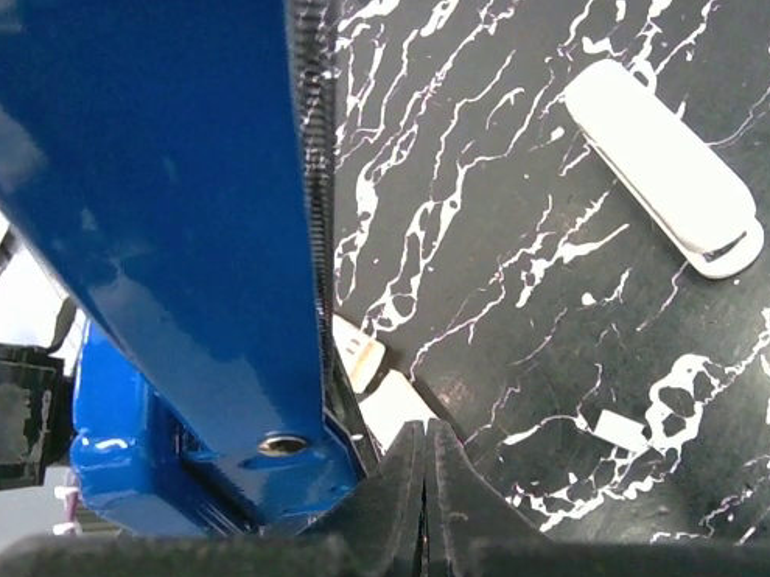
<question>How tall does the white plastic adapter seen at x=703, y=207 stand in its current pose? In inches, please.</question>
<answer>1.9</answer>
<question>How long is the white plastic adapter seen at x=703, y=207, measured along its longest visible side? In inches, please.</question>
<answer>4.3</answer>
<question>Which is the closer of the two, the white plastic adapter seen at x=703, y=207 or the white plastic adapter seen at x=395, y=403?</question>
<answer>white plastic adapter seen at x=703, y=207</answer>
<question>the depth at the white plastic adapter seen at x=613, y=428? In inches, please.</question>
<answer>10.7</answer>
